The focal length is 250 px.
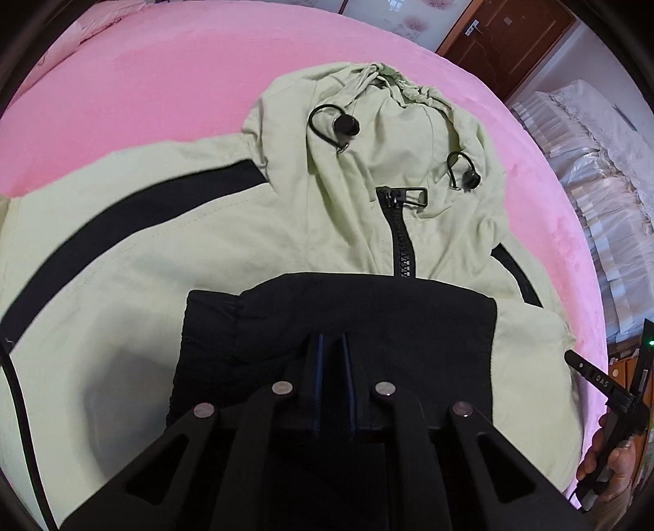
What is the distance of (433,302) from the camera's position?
122 millimetres

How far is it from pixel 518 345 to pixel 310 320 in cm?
16.7

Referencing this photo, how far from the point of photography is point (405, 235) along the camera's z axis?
145mm

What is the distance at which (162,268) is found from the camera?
0.088 m

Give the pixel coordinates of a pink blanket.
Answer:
[171, 82]

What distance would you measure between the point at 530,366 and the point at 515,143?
54.1 centimetres

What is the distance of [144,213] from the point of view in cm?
9.4

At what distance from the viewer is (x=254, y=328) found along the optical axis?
0.302 feet

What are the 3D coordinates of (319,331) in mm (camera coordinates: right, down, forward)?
(-3, 22, 101)

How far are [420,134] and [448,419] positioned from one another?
205 mm

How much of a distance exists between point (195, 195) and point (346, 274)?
3.24 inches

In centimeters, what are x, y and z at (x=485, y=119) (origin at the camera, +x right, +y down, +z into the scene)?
(35.8, -35.2, 39.5)

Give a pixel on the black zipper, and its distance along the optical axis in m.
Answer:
(403, 241), 0.142 m

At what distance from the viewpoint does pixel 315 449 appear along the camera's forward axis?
8.8 centimetres

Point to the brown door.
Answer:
[515,36]

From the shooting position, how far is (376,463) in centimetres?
8.9

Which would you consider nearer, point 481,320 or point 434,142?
point 481,320

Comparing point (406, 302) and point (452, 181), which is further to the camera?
point (452, 181)

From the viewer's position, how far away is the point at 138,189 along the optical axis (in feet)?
0.330

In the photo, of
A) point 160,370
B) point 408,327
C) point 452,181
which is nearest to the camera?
point 160,370

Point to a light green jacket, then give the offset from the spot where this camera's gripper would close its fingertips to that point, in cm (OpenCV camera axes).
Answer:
(171,261), offset (-6.3, -4.1, -4.1)

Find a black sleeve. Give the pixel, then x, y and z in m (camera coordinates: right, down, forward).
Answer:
[339, 322], at (0.006, 0.019, 0.105)

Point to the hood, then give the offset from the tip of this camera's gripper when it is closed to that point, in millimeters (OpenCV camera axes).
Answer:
(392, 122), offset (57, -166, 49)
